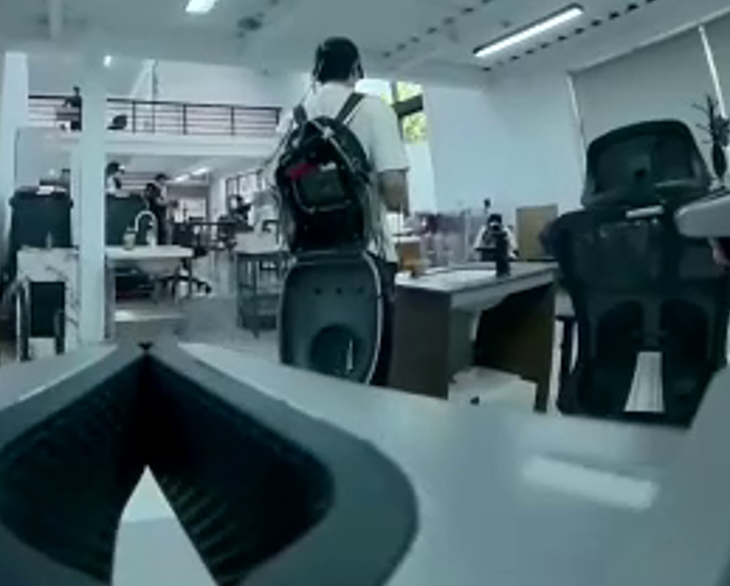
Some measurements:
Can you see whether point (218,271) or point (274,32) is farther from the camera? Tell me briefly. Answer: It would be point (218,271).
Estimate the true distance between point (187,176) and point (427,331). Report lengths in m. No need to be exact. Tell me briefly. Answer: Roughly 3.1 m.
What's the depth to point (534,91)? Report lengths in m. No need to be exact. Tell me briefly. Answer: Looks like 5.0 m.
